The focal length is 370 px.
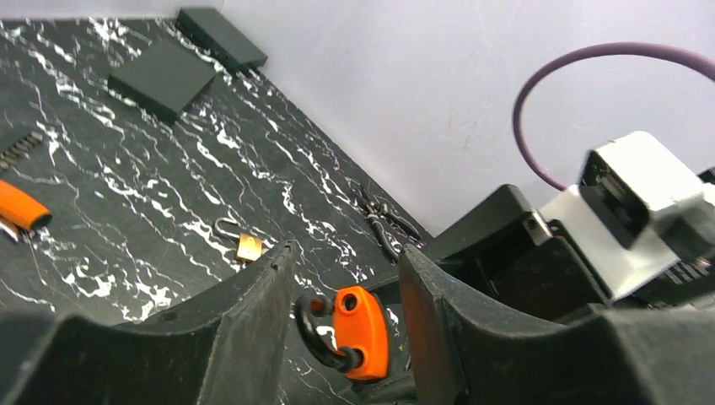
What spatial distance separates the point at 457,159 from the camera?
2.401 ft

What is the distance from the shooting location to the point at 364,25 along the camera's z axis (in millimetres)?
691

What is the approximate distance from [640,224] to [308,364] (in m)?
0.383

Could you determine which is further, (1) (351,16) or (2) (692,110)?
(1) (351,16)

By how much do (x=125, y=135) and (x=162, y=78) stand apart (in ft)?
0.418

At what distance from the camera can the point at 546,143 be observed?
0.654m

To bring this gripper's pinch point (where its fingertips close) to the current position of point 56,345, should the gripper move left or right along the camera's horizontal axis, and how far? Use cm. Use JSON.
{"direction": "left", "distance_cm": 2.6}

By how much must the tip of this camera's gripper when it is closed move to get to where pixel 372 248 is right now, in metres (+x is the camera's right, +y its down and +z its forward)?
(0.040, 0.057, 0.499)

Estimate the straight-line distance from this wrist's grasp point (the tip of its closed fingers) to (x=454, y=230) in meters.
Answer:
0.088

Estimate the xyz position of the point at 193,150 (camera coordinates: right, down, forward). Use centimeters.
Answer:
(-23.3, -8.2, 53.9)

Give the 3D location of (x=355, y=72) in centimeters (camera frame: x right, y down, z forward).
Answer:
(0.9, -26.9, 73.8)

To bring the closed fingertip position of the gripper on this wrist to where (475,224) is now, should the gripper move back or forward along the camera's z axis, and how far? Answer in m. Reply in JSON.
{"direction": "forward", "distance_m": 0.058}

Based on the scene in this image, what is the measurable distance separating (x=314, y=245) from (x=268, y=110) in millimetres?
309

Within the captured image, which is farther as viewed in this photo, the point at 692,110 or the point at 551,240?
the point at 692,110

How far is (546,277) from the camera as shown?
19.0 centimetres

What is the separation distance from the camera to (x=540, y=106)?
63.1cm

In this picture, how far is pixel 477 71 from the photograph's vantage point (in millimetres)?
645

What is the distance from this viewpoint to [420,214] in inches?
32.00

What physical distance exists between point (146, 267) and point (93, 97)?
265 millimetres

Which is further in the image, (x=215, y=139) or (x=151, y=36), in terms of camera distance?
(x=151, y=36)

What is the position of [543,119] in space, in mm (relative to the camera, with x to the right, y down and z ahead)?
(339, -152, 637)

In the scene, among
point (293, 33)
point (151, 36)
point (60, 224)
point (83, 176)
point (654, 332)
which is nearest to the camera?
point (654, 332)

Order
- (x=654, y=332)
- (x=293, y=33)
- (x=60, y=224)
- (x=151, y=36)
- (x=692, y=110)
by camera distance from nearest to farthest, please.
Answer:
(x=654, y=332)
(x=60, y=224)
(x=692, y=110)
(x=151, y=36)
(x=293, y=33)

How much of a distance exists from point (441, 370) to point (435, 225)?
2.475ft

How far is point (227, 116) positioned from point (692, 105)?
2.427 feet

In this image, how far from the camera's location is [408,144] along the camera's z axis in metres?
0.759

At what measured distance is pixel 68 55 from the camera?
507 millimetres
